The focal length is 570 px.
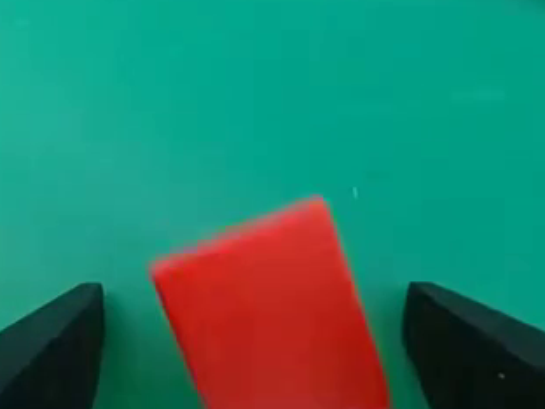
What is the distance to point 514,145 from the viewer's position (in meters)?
0.122

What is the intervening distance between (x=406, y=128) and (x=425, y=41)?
0.022 metres

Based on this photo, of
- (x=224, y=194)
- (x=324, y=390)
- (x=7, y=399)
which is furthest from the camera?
(x=224, y=194)

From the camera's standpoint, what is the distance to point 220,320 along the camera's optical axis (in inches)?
3.54

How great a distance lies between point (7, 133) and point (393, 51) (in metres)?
0.086

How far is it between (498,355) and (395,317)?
1.16 inches

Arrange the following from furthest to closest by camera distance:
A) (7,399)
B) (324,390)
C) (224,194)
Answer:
(224,194) > (324,390) > (7,399)

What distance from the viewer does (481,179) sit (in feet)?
0.392

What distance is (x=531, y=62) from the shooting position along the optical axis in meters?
0.129

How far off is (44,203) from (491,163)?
0.092 metres

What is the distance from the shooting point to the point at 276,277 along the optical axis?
92mm

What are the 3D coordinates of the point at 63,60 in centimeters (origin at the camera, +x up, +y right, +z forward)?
(3.2, -4.7, 12.0)

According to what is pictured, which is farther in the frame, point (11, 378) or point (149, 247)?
point (149, 247)

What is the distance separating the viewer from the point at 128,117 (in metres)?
0.117

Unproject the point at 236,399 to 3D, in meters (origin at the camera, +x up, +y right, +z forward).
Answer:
(-0.031, -0.006, 0.088)

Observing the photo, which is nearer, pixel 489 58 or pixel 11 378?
pixel 11 378

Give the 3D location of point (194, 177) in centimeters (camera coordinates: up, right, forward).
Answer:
(0.6, -1.6, 11.5)

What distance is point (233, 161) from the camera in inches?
4.58

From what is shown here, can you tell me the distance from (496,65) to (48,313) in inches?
4.13

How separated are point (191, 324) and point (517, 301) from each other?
6.4cm

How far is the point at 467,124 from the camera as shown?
0.123 m

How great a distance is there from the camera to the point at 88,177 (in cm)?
11.3

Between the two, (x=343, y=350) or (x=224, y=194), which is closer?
(x=343, y=350)
